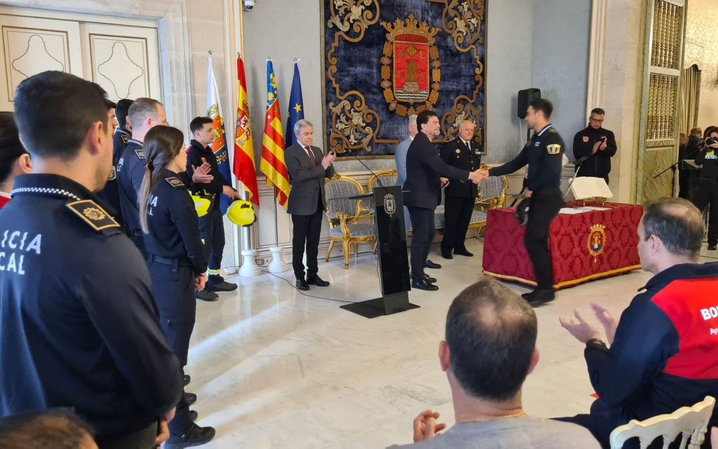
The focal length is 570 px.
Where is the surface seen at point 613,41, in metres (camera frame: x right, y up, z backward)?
(3.53, 2.54, -7.86)

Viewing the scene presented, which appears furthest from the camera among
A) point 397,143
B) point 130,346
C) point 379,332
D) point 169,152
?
point 397,143

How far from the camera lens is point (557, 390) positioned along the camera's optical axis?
10.6 feet

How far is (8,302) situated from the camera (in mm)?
1213

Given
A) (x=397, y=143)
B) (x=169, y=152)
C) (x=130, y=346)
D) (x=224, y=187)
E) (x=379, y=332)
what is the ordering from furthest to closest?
(x=397, y=143) → (x=224, y=187) → (x=379, y=332) → (x=169, y=152) → (x=130, y=346)

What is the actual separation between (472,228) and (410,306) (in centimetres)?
357

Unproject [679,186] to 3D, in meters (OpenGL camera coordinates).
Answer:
(5.32, 0.63, -9.38)

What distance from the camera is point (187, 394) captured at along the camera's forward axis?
3127 millimetres

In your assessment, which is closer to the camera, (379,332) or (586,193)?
(379,332)

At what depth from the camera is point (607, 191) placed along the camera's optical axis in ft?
19.6

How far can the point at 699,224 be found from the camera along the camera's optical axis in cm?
190

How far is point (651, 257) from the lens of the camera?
6.35 feet

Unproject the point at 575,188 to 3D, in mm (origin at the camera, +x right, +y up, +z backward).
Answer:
(2217, 368, -5789)

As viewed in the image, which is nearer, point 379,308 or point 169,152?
point 169,152

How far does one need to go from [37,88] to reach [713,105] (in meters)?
12.9

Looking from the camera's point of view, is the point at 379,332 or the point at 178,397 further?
the point at 379,332

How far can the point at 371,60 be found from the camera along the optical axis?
23.0 ft

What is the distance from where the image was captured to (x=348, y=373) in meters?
3.49

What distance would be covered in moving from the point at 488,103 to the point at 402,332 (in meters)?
4.99

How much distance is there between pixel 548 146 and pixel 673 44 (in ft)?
17.6

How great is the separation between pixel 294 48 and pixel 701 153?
17.8ft

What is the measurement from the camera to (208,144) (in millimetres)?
4977

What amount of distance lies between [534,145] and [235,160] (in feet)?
9.63
